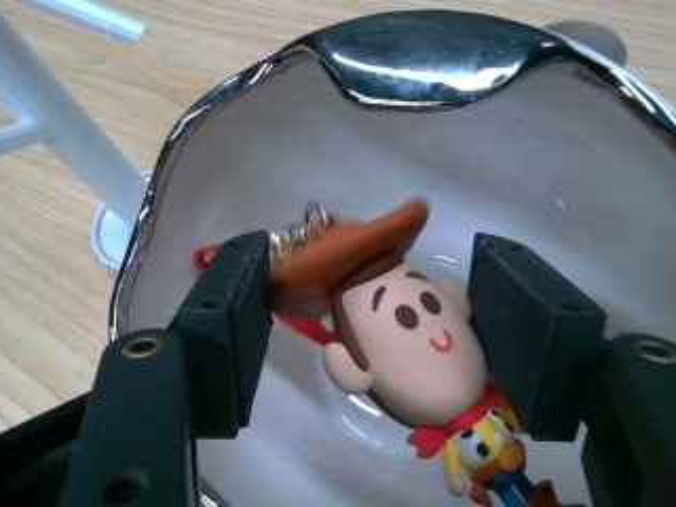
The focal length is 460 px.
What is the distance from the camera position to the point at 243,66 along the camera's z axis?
0.277 metres

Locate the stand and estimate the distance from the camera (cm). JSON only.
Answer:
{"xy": [22, 96], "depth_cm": 14.2}

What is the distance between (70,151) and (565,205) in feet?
0.542

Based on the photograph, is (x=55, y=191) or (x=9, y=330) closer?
(x=9, y=330)

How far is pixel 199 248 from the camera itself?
5.04 inches

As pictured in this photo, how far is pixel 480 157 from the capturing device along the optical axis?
0.139 metres

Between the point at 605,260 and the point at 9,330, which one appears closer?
the point at 605,260

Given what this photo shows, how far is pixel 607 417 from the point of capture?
0.224ft

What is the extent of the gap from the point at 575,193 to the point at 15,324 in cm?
24.6

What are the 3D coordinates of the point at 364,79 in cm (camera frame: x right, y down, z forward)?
(0.5, -3.4, 8.9)

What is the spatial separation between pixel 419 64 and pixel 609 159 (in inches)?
1.95

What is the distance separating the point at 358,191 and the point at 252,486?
0.097 m

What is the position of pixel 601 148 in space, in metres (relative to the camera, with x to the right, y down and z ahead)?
(0.059, -0.023, 0.102)

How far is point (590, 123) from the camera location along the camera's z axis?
9.9 centimetres

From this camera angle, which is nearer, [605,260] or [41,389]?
[605,260]

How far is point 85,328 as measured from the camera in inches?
8.33

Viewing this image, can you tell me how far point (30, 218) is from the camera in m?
0.251

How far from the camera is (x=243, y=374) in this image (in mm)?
78
